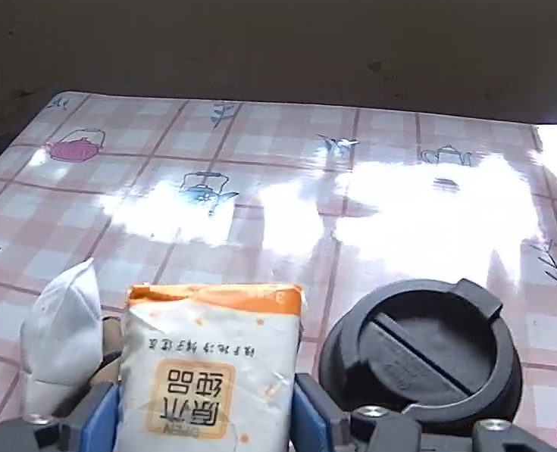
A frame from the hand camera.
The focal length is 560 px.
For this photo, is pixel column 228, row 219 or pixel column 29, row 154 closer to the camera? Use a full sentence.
Of pixel column 228, row 219 and pixel column 29, row 154, the one in front from the camera's view is pixel column 228, row 219.

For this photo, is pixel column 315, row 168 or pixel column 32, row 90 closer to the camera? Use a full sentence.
Of pixel column 315, row 168 and pixel column 32, row 90, the one in front from the camera's view is pixel column 315, row 168.

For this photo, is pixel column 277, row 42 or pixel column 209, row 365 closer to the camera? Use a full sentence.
Of pixel column 277, row 42 and pixel column 209, row 365, the one in front from the camera's view is pixel column 209, row 365.

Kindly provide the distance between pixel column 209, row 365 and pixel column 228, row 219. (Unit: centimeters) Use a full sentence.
The segment joining pixel column 209, row 365 and pixel column 228, row 219 has a length of 34.5 cm.

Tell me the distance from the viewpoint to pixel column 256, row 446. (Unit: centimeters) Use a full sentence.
From where the picture was taken, pixel column 256, row 446 is about 11.7 cm away.

